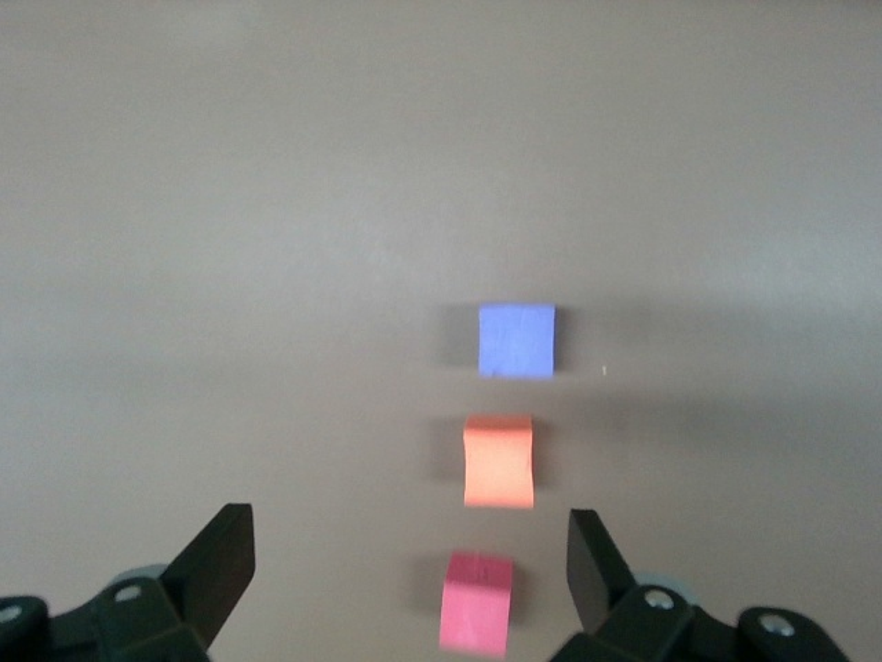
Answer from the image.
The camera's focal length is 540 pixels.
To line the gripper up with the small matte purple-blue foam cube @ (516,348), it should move 0.068 m right and 0.029 m up.
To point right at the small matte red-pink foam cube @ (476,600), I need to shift 0.037 m right and 0.196 m down.
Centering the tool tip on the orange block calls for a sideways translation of 0.054 m right.
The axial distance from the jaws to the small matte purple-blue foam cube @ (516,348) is 0.277 m.
